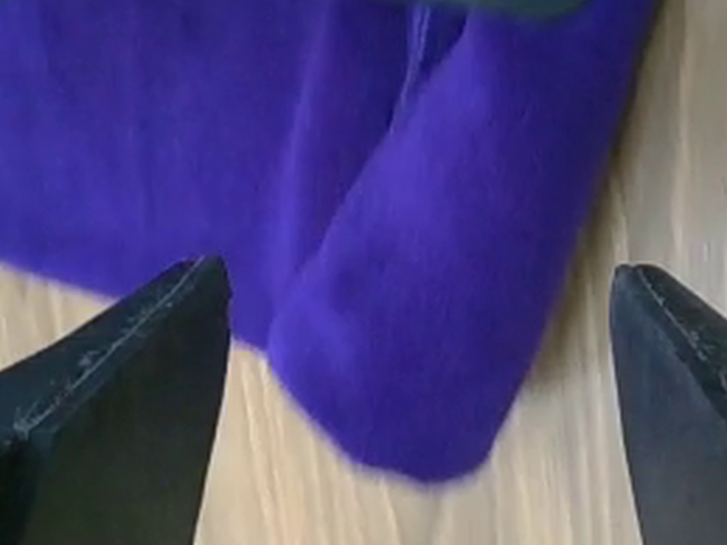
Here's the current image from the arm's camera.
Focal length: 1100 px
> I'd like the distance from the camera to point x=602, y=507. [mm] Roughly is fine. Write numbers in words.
Two hundred forty-three millimetres
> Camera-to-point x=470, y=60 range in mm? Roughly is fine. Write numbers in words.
Two hundred one millimetres
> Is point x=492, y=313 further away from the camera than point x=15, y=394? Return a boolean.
True
